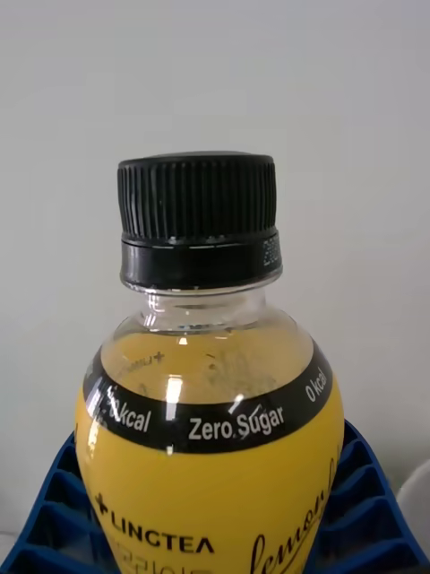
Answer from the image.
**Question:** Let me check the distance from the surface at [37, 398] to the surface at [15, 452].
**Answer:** about 9.2 centimetres

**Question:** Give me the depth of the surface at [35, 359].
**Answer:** about 37.9 centimetres

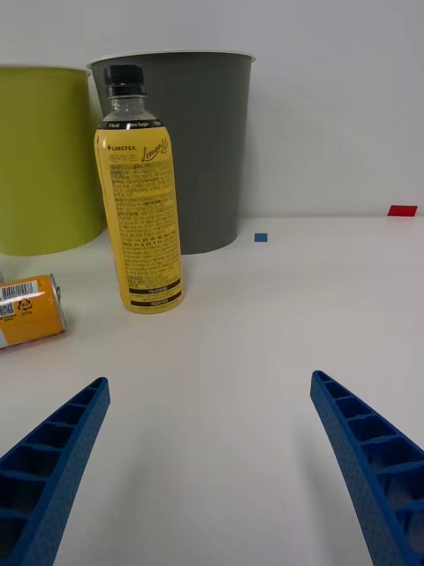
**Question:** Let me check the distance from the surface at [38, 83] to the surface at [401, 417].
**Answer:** about 48.3 centimetres

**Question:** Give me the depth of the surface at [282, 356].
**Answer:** about 27.1 centimetres

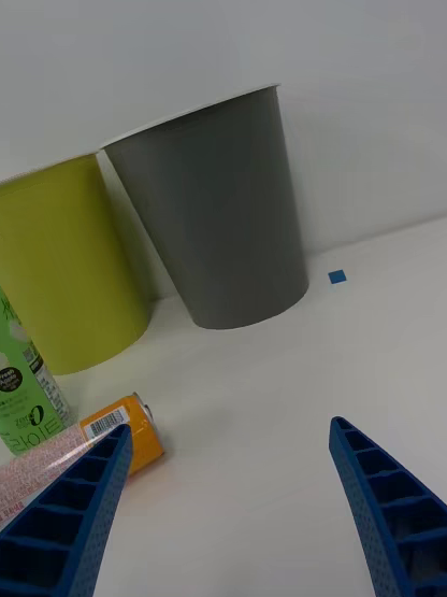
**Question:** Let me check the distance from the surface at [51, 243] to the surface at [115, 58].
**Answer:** about 25.2 centimetres

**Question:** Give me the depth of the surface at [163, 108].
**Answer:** about 54.7 centimetres

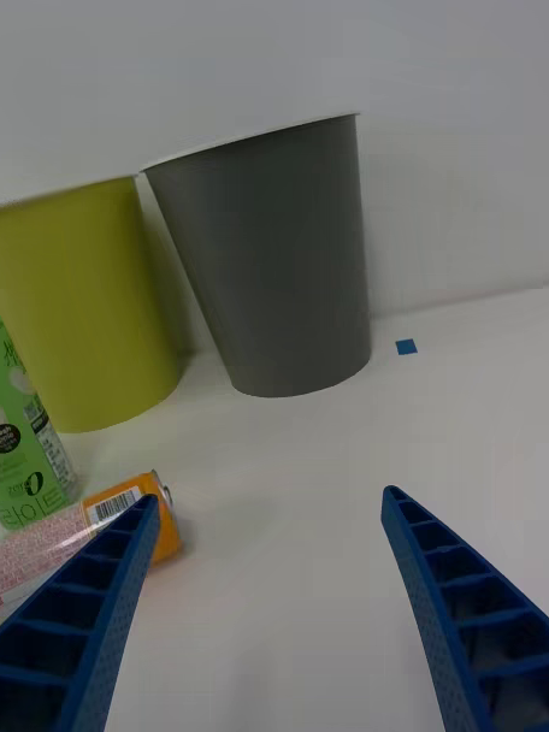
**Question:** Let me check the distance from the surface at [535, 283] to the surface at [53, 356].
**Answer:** about 54.8 centimetres

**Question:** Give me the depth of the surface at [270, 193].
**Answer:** about 36.5 centimetres

